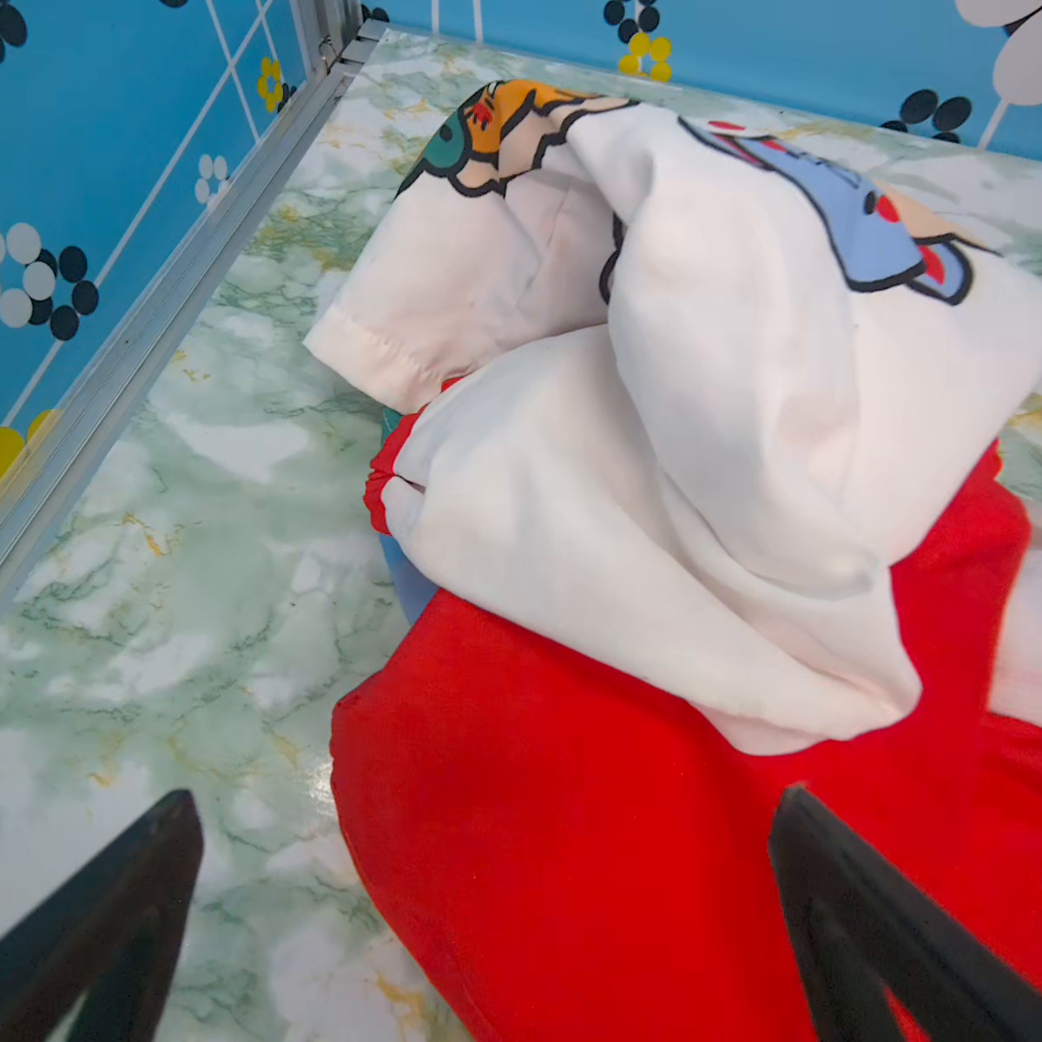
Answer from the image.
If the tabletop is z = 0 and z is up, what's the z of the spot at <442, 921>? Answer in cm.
2.9 cm.
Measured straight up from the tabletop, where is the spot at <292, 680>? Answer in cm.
0.0 cm.
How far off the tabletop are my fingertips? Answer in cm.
12.0 cm.
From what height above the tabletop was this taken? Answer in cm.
22.7 cm.
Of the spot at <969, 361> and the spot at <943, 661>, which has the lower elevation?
The spot at <943, 661>.
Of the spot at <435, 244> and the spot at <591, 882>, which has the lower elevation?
The spot at <591, 882>.
